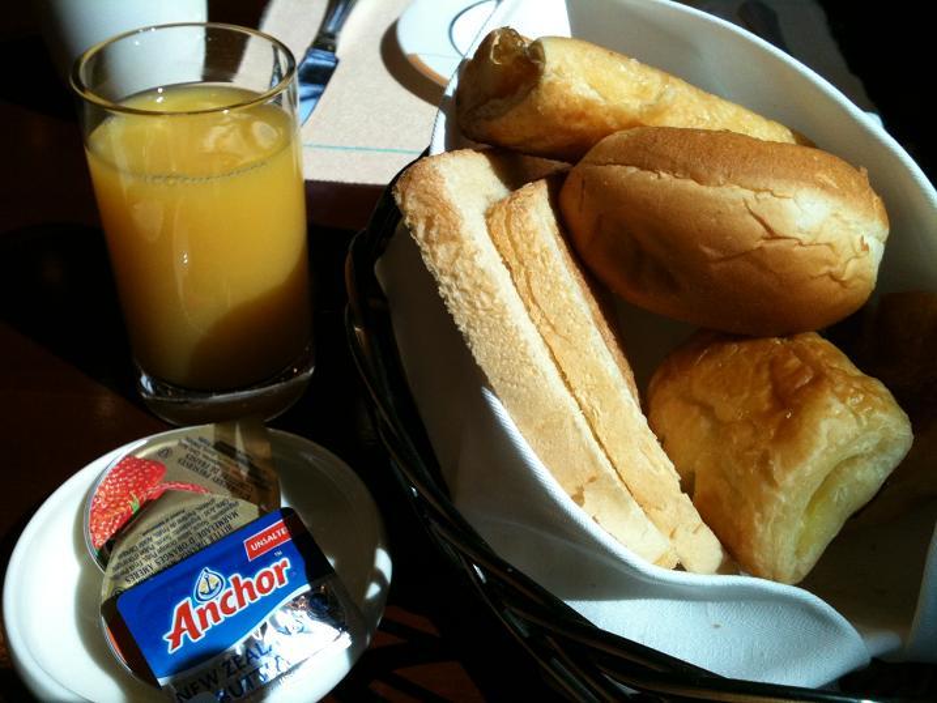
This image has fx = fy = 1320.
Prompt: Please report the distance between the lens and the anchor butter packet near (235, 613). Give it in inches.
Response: The anchor butter packet near (235, 613) sits about 11 inches away.

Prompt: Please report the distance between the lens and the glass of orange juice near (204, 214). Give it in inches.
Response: The glass of orange juice near (204, 214) sits about 12 inches away.

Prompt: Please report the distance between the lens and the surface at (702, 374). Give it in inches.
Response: The surface at (702, 374) sits about 11 inches away.

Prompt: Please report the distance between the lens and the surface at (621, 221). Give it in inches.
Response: The surface at (621, 221) sits about 11 inches away.

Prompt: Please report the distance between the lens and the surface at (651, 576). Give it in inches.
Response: The surface at (651, 576) sits about 10 inches away.

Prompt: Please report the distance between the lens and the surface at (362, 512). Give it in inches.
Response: The surface at (362, 512) sits about 12 inches away.

